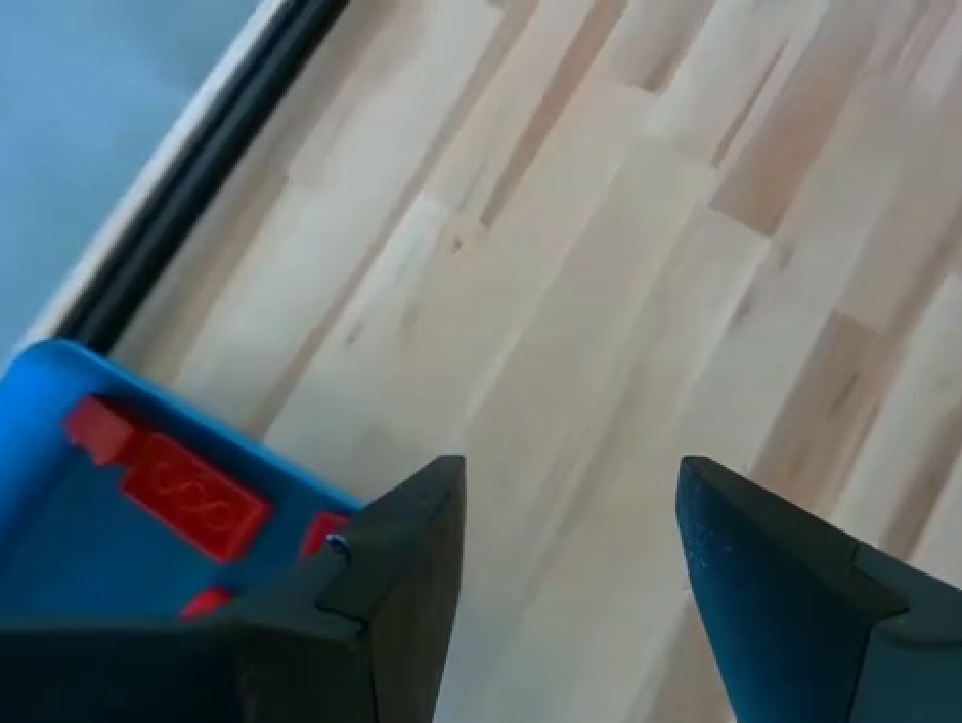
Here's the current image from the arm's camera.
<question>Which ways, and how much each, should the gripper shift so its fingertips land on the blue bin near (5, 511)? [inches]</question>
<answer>10.1 in to the left, then 4.4 in down, then 6.8 in forward.</answer>
